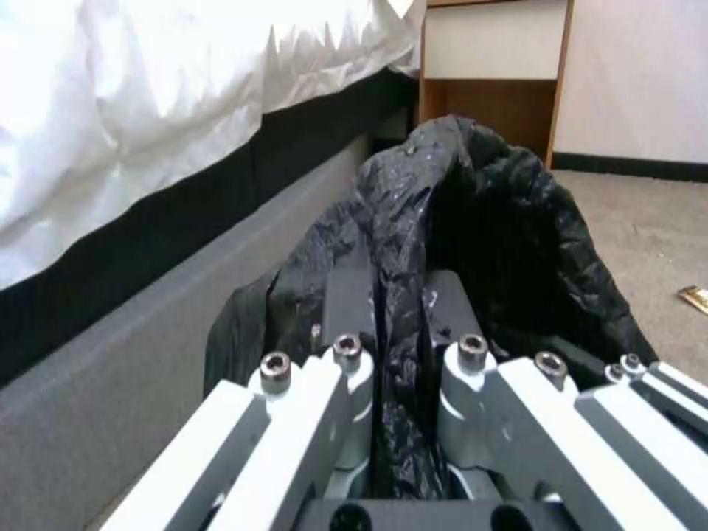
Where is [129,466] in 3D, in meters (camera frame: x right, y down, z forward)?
(-0.285, 0.193, 0.459)

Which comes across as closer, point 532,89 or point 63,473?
point 63,473

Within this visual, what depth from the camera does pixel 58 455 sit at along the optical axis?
15.20 inches

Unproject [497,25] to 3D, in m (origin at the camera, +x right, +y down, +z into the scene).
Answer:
(0.409, -0.506, 1.006)

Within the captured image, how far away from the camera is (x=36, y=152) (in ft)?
1.02

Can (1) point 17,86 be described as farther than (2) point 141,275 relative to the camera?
No

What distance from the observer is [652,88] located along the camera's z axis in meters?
1.15

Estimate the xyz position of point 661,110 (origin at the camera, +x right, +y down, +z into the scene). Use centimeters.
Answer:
(100.4, -37.8, 115.9)

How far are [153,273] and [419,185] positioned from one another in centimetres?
45.6

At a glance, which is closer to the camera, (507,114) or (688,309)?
(688,309)

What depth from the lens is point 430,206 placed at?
125 millimetres

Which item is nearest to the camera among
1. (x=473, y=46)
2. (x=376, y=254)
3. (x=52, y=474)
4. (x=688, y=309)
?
(x=376, y=254)

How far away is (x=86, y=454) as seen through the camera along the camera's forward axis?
16.18 inches

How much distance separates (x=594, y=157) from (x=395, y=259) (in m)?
1.48

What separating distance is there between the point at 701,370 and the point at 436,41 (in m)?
0.88

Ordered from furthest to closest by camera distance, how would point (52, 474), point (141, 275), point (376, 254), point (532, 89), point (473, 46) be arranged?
point (532, 89), point (473, 46), point (141, 275), point (52, 474), point (376, 254)

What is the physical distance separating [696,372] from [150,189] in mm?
842

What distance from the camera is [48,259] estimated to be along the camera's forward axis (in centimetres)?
33.9

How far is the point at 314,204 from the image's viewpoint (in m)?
0.78

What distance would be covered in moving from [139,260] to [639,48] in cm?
145.9

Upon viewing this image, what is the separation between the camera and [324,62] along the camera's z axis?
0.70 m

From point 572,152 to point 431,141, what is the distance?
1440 millimetres

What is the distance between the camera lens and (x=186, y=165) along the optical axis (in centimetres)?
45.7
